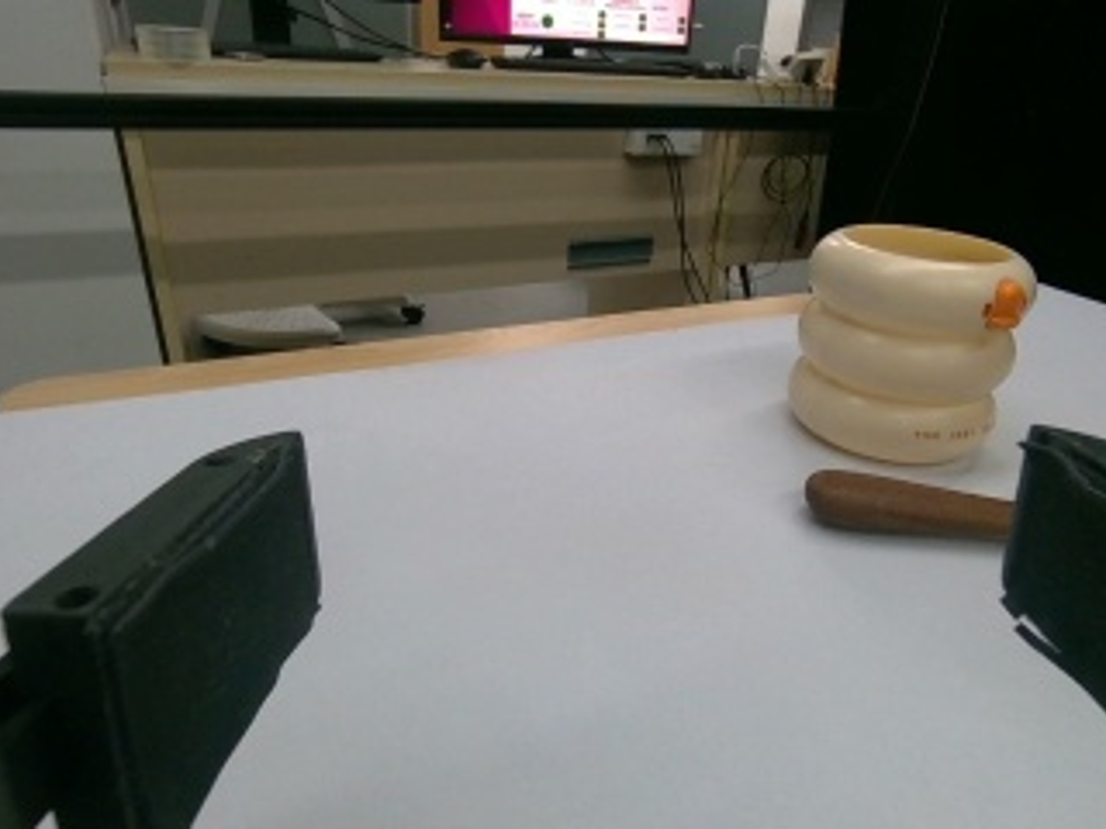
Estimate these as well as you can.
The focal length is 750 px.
The cup width in centimetres? Format: JSON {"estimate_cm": 9.5}
Estimate depth: the brush handle. Report lengths in centimetres. Format: JSON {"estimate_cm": 29.9}
i need the depth for the cup
Report lengths in centimetres. Format: JSON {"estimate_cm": 33.3}
